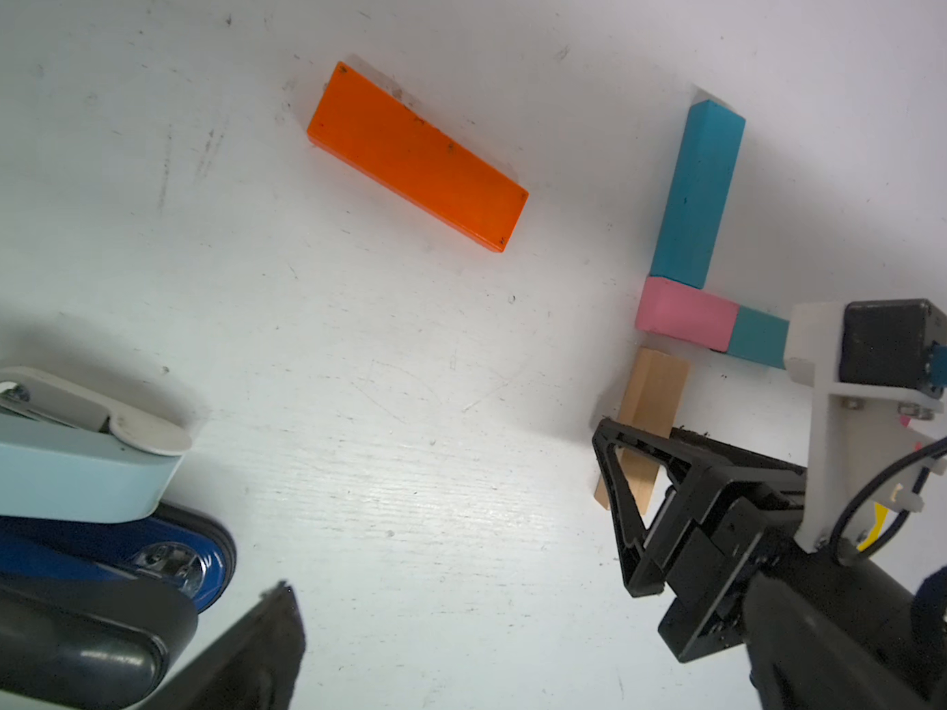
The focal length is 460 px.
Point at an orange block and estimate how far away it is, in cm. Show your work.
Position in the image: (363, 125)
Endpoints: (398, 193), (437, 129)
Apparent span = √((437 - 398)² + (193 - 129)²) = 75 px
Physical span ≈ 3.0 cm
Distance = focal length · physical span / apparent span = 460 · 3.0 / 75 = 18.4 cm
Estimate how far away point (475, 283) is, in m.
0.22
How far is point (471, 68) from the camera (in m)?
0.21
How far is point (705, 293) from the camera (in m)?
0.26
